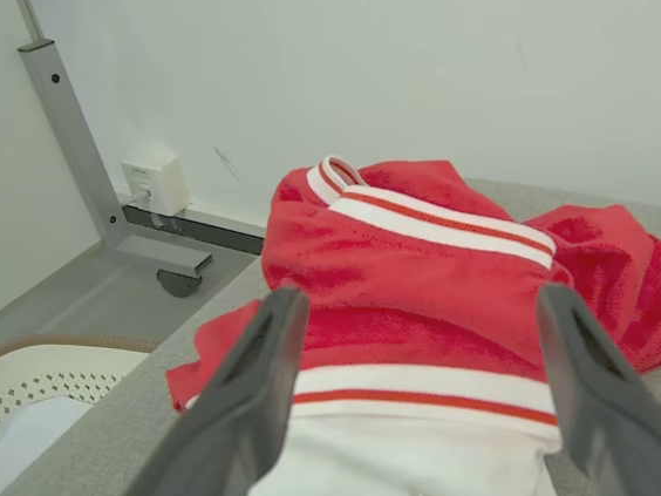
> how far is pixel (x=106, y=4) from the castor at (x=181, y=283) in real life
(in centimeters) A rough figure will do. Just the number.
42
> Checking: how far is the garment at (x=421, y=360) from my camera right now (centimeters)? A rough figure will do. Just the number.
18
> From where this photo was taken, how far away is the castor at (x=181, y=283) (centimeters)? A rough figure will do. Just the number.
93
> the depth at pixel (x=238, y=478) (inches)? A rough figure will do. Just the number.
3
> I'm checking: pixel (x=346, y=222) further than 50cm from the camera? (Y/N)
N
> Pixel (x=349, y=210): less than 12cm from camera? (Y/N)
N
